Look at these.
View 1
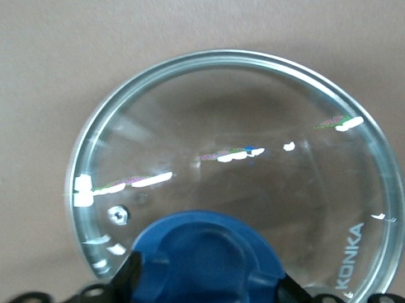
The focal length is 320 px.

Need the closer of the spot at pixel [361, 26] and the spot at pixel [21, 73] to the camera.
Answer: The spot at pixel [361, 26].
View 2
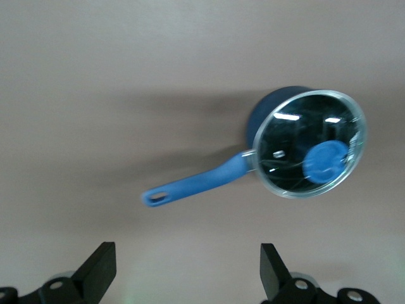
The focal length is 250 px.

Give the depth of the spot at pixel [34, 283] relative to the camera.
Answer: 20.5 in.
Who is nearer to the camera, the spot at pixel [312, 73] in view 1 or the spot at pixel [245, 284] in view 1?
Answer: The spot at pixel [245, 284] in view 1.
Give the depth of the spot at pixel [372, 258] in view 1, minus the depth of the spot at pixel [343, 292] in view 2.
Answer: 2.7 in.
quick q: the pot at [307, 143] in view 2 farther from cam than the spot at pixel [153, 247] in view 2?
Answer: No.
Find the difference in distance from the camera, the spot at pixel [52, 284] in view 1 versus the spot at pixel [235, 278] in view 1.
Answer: 3.3 in.
